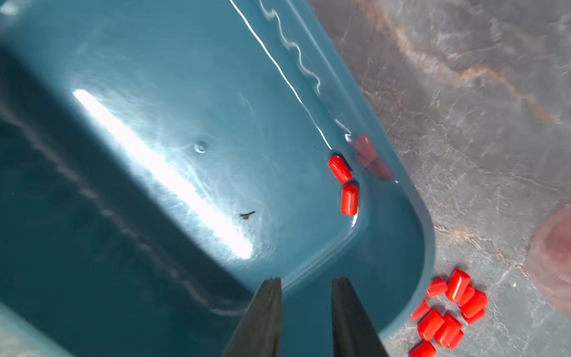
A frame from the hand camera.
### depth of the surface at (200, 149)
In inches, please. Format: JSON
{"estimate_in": 6.4}

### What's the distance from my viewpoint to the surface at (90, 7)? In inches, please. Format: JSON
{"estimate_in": 5.3}

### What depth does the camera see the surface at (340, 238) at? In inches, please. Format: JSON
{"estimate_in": 7.3}

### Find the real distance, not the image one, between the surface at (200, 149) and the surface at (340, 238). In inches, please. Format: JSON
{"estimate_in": 4.3}

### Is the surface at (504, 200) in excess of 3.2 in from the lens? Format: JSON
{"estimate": true}

